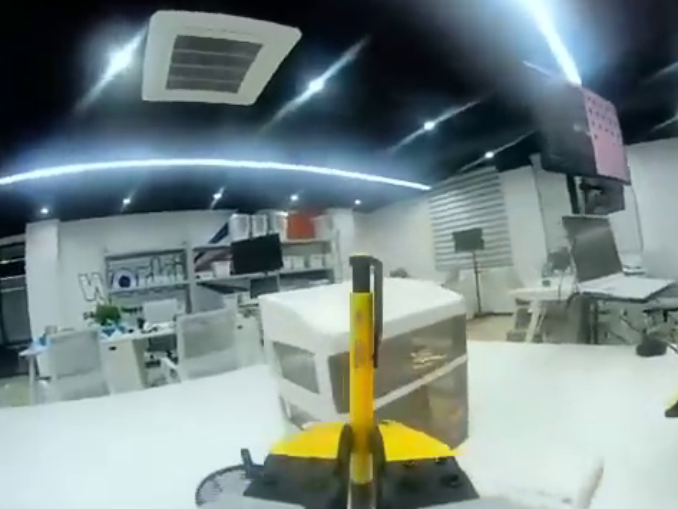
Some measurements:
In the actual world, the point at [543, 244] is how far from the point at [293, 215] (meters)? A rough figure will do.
4.44m
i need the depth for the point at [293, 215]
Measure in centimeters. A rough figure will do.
555cm
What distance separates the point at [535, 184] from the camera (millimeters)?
4224mm
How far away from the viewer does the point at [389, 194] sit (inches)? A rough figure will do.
236in
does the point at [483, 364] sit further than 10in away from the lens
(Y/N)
Y
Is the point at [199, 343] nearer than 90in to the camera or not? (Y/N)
Y
